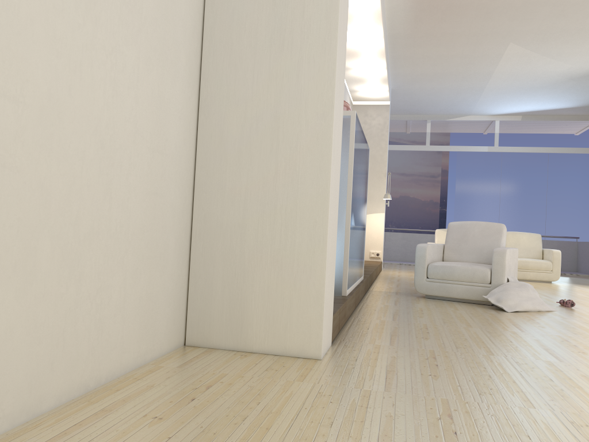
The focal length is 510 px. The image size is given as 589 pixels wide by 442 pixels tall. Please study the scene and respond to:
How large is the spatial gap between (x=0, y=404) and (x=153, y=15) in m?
1.60

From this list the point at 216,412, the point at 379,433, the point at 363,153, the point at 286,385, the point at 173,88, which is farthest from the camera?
the point at 363,153

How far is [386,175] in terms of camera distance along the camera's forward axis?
9.77 metres

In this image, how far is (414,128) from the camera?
13.3 meters

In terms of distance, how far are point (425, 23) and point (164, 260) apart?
5.95 m

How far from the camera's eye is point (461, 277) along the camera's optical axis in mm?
5177

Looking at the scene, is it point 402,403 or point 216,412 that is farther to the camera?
point 402,403

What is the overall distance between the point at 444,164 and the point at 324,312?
59.5 ft

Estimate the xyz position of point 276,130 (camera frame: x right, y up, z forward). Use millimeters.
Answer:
(-92, 456, 2585)

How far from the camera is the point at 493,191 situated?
11.8 metres

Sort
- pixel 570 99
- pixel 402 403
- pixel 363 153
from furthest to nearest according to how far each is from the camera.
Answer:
1. pixel 570 99
2. pixel 363 153
3. pixel 402 403

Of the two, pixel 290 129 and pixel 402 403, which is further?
pixel 290 129

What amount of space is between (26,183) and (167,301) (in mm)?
1076

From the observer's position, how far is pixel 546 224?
37.9ft

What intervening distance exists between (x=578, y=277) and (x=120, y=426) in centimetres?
1143

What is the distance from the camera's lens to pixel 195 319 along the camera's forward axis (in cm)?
264

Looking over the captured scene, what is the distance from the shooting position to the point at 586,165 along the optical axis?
37.5 ft

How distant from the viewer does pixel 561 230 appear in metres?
11.5

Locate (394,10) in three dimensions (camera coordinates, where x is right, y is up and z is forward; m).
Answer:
(1.31, 2.74, 6.66)

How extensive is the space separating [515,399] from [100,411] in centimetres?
155

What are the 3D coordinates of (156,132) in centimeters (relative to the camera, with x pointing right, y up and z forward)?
(-61, 39, 225)

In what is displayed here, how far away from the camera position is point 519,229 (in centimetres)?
1167

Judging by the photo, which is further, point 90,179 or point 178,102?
point 178,102
